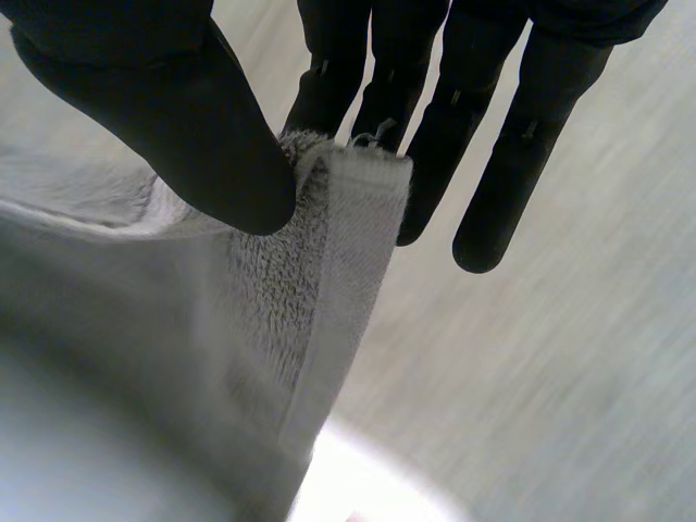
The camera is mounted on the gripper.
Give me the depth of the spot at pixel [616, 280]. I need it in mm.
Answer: 562 mm
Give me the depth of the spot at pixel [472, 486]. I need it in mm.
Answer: 603 mm
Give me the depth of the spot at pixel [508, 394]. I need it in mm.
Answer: 587 mm
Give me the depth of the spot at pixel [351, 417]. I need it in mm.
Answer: 607 mm
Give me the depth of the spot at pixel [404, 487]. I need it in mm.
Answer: 556 mm
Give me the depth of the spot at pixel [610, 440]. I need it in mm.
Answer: 583 mm
